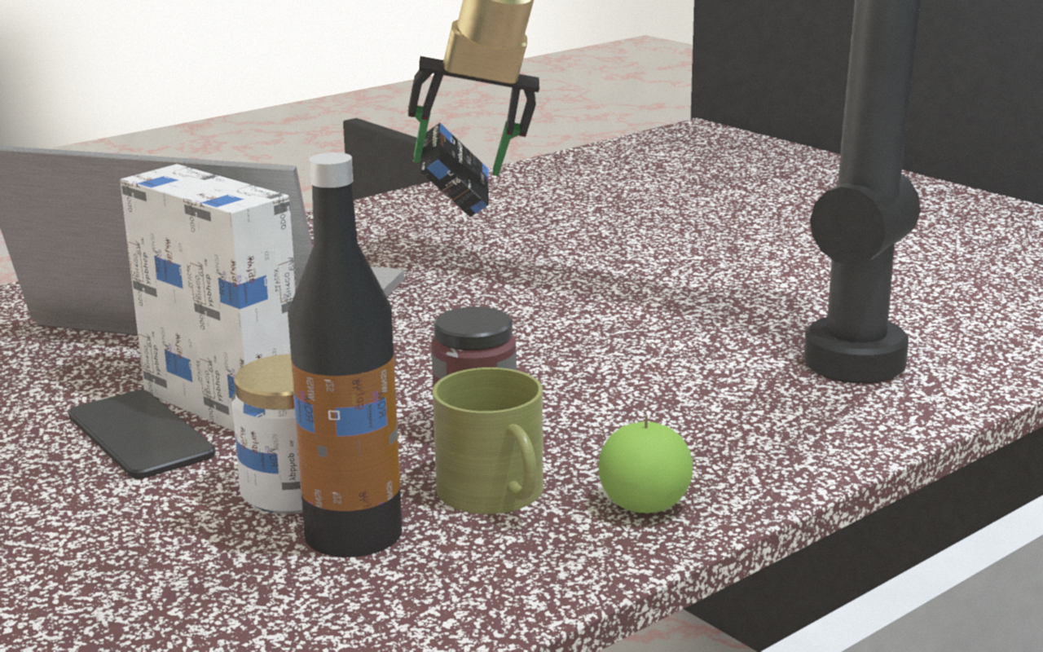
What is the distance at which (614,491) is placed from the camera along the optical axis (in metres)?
1.189

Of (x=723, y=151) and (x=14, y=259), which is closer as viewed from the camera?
(x=14, y=259)

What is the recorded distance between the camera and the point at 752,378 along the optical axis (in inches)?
57.16

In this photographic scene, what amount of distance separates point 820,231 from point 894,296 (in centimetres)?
27.6

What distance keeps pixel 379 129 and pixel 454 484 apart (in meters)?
3.178

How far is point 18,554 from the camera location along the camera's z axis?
3.822ft

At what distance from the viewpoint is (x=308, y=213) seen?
194.6cm

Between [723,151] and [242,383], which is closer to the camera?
[242,383]

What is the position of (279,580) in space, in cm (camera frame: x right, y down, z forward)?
(-17.8, 18.8, 112.5)

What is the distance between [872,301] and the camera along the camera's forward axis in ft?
4.675

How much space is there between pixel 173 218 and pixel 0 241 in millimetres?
3565

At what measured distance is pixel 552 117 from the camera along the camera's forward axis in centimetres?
596.3

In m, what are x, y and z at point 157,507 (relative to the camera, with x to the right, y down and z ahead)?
(-0.293, 0.146, 1.232)

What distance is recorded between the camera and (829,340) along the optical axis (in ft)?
4.745

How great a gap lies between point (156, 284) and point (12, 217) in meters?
0.240

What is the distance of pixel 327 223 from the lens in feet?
3.541

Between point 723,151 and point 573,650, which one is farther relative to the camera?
point 723,151
